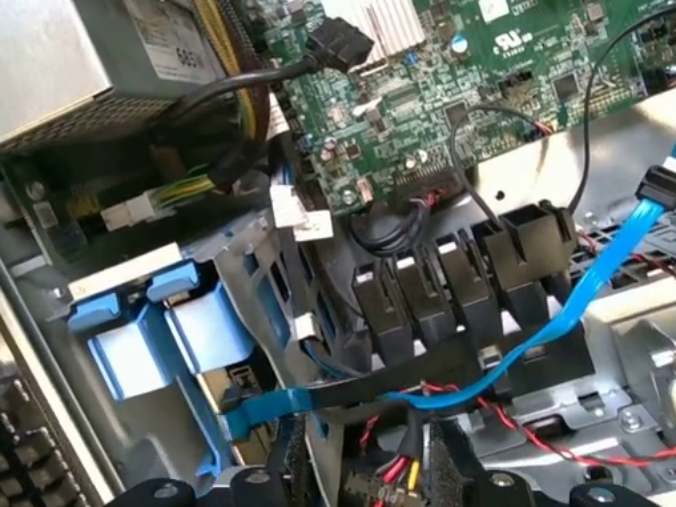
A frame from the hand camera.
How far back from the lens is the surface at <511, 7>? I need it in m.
About 0.273 m from the camera.
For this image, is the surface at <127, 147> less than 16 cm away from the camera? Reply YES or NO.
NO
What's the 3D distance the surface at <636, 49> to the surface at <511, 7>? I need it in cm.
Looks like 7.0 cm.
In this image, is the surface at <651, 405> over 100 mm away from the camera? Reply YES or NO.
YES
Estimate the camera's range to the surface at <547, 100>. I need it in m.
About 0.284 m.
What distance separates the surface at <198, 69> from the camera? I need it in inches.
Roughly 9.4 in from the viewpoint.
